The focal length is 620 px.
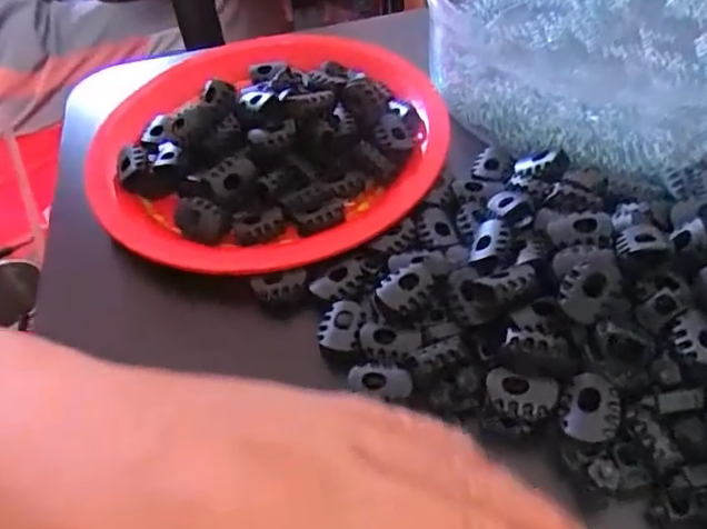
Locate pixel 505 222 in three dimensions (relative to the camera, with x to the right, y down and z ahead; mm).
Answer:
(57, -16, 233)

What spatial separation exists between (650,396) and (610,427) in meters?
0.015

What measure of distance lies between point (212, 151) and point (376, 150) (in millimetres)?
72

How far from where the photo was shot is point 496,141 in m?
0.278

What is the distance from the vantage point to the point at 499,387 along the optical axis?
19.6cm

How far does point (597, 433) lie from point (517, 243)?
0.239 ft

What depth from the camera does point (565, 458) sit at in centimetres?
19.1

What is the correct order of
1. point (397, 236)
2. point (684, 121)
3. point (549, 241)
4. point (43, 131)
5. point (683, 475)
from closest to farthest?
1. point (683, 475)
2. point (549, 241)
3. point (397, 236)
4. point (684, 121)
5. point (43, 131)

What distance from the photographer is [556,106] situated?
269 mm

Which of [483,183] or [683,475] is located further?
[483,183]

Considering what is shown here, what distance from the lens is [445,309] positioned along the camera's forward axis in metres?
0.219

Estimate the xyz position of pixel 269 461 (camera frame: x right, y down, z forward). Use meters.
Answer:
(-0.017, 0.040, 0.127)

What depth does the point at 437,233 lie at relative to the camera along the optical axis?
24.6 cm

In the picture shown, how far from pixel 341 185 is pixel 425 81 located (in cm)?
7.5

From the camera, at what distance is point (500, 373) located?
198mm

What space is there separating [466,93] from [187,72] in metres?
0.147

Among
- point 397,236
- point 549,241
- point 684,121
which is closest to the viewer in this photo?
point 549,241

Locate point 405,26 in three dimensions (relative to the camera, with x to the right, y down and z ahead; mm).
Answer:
(32, -147, 384)

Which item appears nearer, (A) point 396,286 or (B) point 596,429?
(B) point 596,429

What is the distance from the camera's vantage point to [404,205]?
0.257m

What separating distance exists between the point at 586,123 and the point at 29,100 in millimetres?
674

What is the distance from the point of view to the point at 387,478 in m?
0.134
